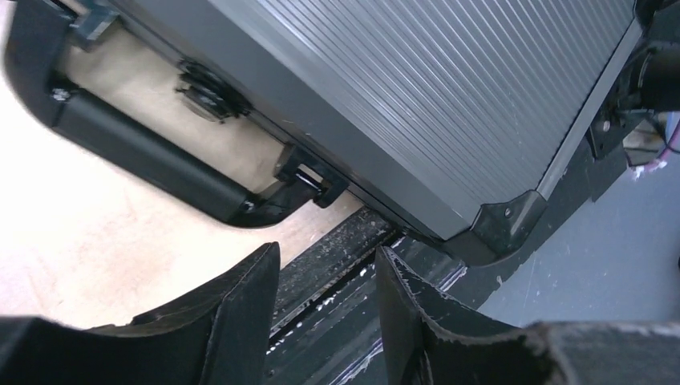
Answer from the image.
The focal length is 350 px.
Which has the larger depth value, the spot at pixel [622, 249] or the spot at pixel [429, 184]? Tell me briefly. The spot at pixel [622, 249] is deeper.
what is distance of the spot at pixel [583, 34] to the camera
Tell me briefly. I'd say 17.6 cm.
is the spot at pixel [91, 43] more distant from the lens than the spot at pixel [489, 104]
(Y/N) N
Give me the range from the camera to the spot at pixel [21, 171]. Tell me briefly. The depth is 16.3 cm.
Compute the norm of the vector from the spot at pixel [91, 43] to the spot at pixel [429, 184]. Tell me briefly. Just about 14.2 cm.
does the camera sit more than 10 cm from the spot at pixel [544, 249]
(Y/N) Y
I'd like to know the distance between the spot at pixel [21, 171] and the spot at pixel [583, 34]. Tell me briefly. Looks like 28.5 cm.
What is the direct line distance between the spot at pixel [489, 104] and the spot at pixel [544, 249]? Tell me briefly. 24.7 cm or so.
